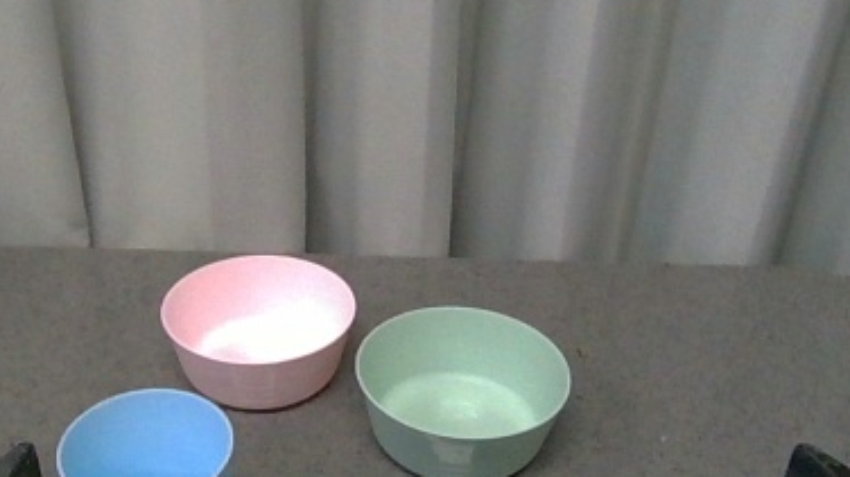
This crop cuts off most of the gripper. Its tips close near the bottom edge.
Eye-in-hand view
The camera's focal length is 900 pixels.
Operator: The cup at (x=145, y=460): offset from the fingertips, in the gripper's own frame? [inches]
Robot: left 3.7, then down 9.2, then forward 10.2
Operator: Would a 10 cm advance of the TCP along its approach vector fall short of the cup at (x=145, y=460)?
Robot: Yes.
